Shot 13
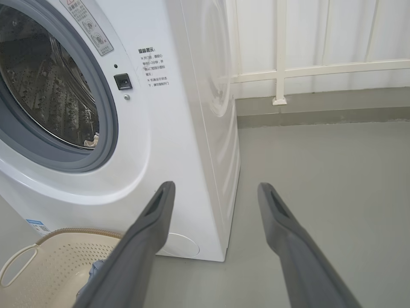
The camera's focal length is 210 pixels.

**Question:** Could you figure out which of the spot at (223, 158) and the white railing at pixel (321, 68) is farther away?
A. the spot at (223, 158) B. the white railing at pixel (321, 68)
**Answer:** B. the white railing at pixel (321, 68)

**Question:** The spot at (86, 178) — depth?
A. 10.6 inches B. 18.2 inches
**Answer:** B. 18.2 inches

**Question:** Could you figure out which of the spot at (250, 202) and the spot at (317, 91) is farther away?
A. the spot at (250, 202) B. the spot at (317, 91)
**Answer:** B. the spot at (317, 91)

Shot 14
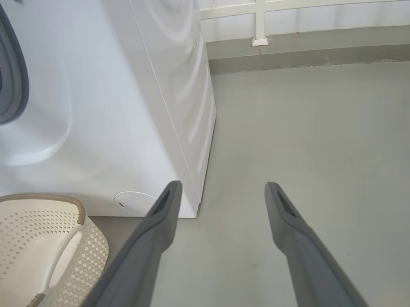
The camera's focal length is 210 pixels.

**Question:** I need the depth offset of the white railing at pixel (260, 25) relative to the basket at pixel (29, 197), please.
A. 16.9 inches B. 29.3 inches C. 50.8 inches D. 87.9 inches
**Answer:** A. 16.9 inches

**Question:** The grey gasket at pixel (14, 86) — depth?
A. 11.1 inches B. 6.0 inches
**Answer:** A. 11.1 inches

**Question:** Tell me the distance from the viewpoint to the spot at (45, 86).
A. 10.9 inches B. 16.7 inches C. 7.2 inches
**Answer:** A. 10.9 inches

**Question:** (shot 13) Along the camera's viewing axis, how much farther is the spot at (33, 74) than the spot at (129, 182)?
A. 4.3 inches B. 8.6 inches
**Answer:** A. 4.3 inches

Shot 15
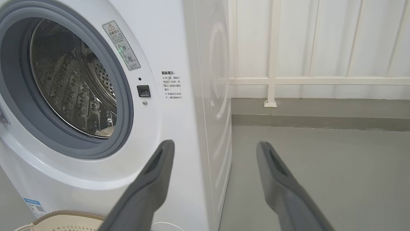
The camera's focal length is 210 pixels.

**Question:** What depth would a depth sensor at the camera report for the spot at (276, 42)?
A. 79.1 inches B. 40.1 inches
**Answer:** B. 40.1 inches

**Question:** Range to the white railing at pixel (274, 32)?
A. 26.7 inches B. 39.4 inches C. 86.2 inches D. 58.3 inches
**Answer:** B. 39.4 inches

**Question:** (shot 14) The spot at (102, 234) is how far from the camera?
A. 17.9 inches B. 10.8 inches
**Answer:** A. 17.9 inches

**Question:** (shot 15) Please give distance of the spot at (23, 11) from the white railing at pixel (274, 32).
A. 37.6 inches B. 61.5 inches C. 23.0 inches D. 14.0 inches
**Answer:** A. 37.6 inches

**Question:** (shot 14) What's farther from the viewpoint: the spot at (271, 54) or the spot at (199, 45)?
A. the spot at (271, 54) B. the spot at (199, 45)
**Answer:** A. the spot at (271, 54)

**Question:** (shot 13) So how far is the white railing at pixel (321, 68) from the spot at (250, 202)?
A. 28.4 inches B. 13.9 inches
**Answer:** A. 28.4 inches

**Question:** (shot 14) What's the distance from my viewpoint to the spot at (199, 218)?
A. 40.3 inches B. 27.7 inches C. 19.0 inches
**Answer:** C. 19.0 inches

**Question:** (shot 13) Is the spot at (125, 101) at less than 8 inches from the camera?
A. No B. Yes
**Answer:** A. No

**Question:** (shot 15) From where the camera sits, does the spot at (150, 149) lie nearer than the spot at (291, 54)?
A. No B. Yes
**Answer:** B. Yes

